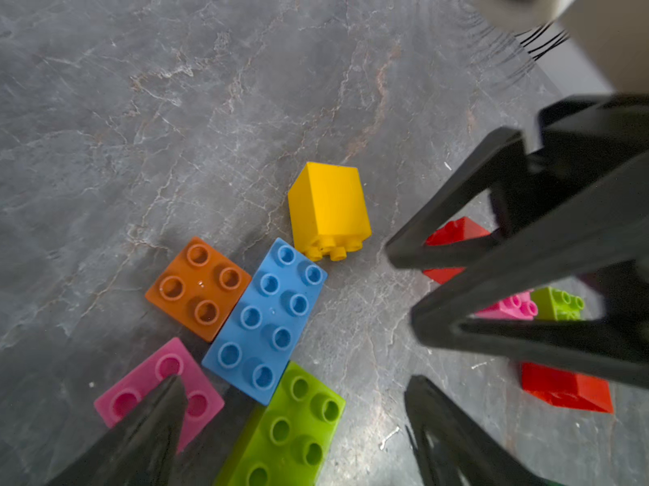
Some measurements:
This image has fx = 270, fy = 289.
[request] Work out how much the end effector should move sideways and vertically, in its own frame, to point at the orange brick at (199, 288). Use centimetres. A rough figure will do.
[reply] Shift 4 cm to the left and 2 cm up.
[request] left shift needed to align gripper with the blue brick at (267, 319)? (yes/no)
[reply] yes
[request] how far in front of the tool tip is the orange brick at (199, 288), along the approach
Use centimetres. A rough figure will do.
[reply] About 3 cm.
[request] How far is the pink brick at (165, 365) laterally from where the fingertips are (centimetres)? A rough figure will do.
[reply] Something like 5 cm to the left.
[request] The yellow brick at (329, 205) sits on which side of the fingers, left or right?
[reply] Right, no doubt.
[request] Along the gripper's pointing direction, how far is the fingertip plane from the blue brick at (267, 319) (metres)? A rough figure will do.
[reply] It's 0.03 m.
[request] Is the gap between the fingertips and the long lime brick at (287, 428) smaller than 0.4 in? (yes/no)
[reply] no
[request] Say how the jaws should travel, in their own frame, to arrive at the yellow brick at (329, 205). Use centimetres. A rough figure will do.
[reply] Using the gripper's own axes, the move from the fingertips to the yellow brick at (329, 205) is 2 cm to the right, 4 cm up and 7 cm forward.
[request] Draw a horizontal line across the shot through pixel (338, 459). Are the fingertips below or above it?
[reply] In the shot, the fingertips are above pixel (338, 459).
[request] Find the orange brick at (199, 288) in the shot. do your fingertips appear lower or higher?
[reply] In the shot, the fingertips appear lower than the orange brick at (199, 288).
